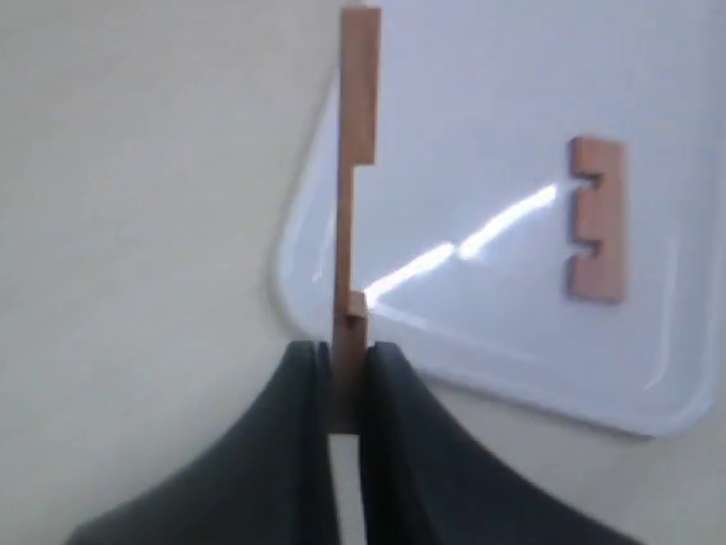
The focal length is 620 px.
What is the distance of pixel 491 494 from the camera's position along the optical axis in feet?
0.223

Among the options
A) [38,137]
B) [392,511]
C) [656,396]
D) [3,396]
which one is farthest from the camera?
[656,396]

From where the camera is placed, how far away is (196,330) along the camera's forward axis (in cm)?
23.5

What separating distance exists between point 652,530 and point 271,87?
0.774 ft

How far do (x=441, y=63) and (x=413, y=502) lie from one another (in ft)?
0.821

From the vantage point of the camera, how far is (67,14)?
0.254m

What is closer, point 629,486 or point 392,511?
point 392,511

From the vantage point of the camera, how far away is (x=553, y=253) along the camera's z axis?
270 mm

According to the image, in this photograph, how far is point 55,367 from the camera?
0.731 feet

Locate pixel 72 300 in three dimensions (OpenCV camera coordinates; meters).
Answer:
(-0.108, 0.010, 0.229)

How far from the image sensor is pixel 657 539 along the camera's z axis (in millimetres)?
249

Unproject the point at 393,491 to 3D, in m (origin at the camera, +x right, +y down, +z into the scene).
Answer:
(0.003, 0.024, 0.070)

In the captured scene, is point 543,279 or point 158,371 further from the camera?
point 543,279

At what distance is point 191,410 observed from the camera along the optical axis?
0.228 metres

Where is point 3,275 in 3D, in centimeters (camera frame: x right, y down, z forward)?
(-13.2, 0.1, 22.7)

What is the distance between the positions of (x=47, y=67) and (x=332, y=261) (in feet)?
0.457

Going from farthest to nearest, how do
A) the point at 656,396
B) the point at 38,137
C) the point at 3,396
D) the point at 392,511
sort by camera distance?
the point at 656,396
the point at 38,137
the point at 3,396
the point at 392,511

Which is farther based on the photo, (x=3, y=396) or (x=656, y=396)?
(x=656, y=396)

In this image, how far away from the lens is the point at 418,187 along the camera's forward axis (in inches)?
10.45

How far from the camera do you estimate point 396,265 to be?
0.837 feet

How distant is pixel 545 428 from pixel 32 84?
0.247 meters

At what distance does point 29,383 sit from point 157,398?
0.044m

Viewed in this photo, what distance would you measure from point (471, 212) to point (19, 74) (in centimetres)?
19.3
